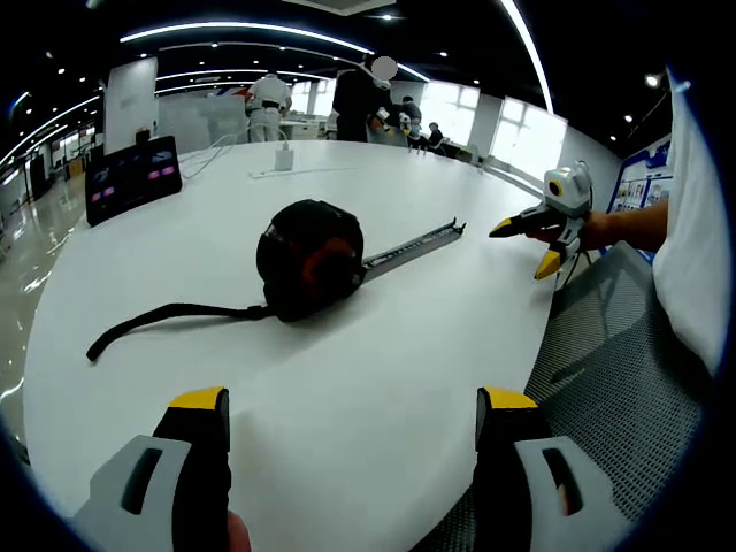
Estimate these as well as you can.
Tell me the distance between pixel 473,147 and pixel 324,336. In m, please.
5.021 m
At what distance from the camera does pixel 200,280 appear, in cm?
20.1 cm
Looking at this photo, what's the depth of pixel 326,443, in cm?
11.7 cm
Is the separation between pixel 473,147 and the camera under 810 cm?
yes
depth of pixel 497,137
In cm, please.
395.7 cm
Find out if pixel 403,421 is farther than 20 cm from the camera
no
